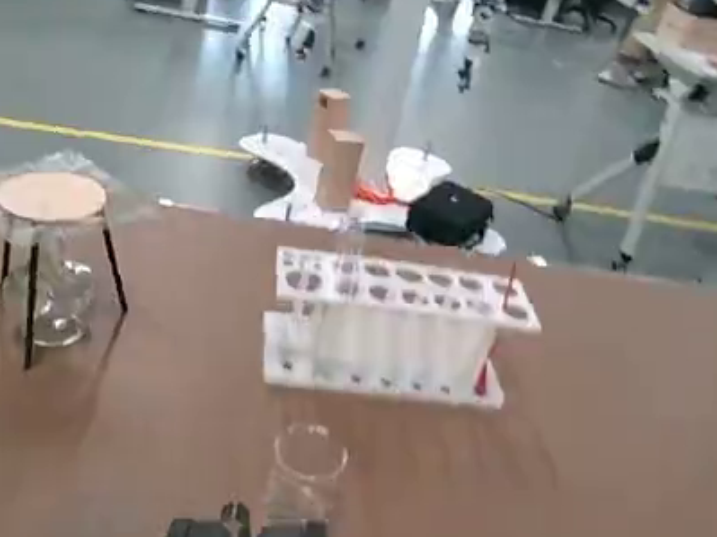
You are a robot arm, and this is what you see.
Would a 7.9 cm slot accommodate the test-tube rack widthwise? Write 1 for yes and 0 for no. 0
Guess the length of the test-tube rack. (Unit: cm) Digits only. 21.5
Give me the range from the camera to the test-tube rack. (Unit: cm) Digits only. 57.9
